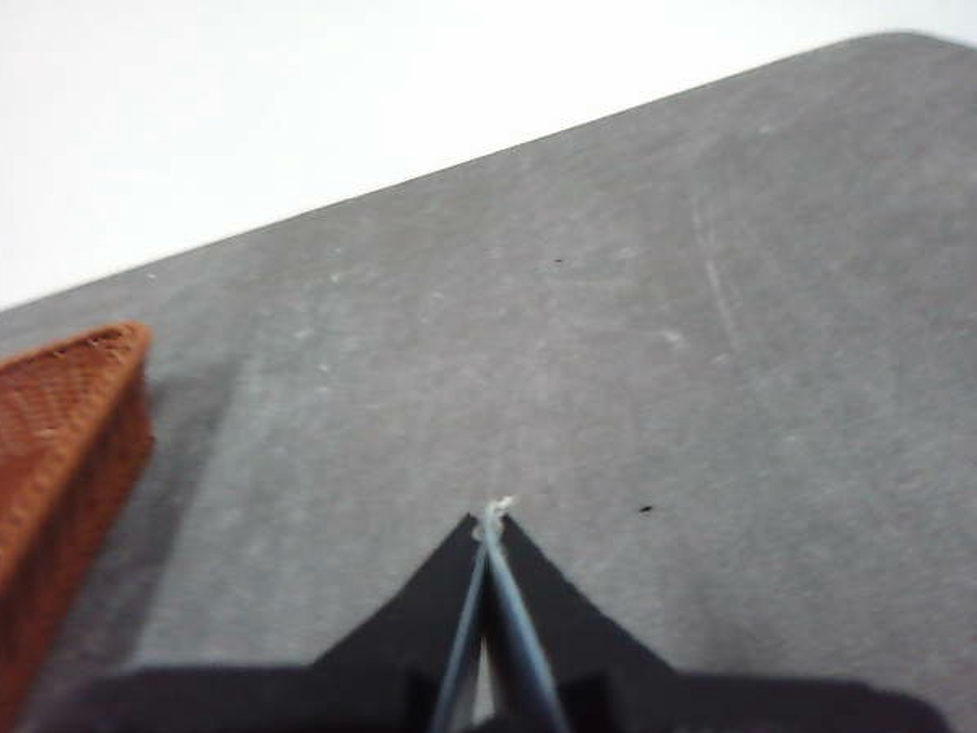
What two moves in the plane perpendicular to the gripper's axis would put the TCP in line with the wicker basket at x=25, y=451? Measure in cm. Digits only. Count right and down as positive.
-29.4, 13.1
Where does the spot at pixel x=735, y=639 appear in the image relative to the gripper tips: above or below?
below
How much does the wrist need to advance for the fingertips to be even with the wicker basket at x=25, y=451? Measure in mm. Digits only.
311
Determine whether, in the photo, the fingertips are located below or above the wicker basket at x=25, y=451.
below
